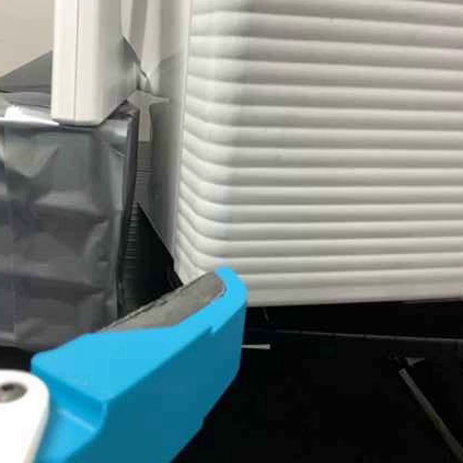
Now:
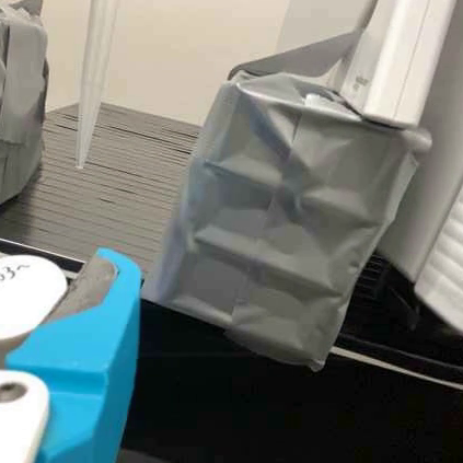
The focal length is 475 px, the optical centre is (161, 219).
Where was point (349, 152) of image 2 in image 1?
[61, 155]
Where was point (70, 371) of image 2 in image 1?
on the gripper
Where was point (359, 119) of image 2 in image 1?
[57, 124]
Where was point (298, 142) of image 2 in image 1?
[10, 155]
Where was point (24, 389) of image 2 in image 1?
on the gripper
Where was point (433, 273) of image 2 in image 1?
[179, 250]
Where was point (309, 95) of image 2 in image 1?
[10, 108]
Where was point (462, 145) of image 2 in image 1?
[177, 127]
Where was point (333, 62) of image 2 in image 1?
hidden
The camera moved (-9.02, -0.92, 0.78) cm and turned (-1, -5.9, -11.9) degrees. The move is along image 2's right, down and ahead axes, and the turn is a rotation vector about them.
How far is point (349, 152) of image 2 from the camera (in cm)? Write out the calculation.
Match in image 1: (61, 155)
Lens distortion: small
Corrected for the turn = (61, 155) rotated by (1, 5.9, 11.9) degrees = (127, 134)
Disparity in x = 127 - 349 = -222 px
Pixels from centre = 127 - 161 = -34 px
Depth = (focal length * move right - pixels from centre * move ahead) / disparity = (475 * (-9.02) - (-34) * 0.78) / (-222) = (-4284.5 - (-26.52)) / (-222) = -4257.98 / (-222) = 19.2 cm
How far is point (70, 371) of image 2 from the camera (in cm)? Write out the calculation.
Match in image 1: it moves with the camera, so can't triangulate
Estimated depth ≈ 7.2 cm
